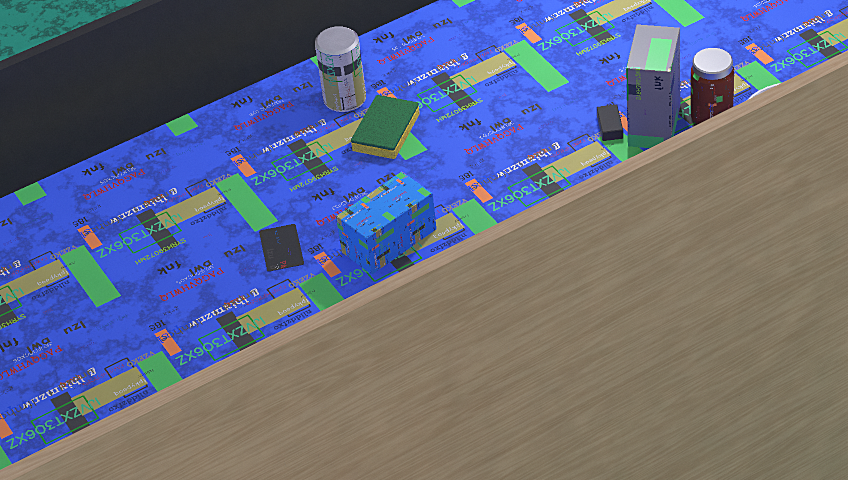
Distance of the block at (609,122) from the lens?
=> 10.7 feet
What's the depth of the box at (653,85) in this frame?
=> 10.4 feet
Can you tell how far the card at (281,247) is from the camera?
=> 10.4 feet
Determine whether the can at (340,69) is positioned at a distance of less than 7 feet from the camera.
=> no
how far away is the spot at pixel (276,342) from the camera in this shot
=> 8.0 feet
